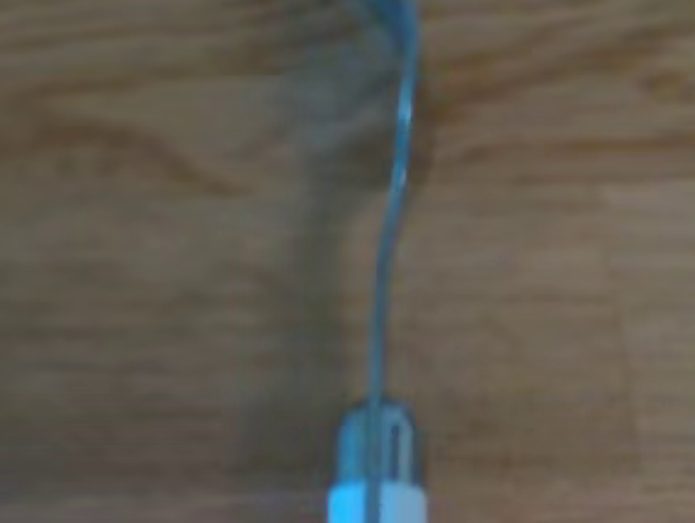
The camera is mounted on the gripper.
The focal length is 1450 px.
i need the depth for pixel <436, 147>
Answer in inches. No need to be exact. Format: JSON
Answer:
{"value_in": 10}
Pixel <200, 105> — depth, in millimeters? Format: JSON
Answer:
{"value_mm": 258}
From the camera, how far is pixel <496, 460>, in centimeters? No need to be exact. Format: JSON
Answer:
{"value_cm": 23}
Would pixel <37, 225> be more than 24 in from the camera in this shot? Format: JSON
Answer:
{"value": false}
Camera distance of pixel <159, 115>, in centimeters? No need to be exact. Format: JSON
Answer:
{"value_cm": 26}
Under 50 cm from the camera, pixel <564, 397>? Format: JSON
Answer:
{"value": true}
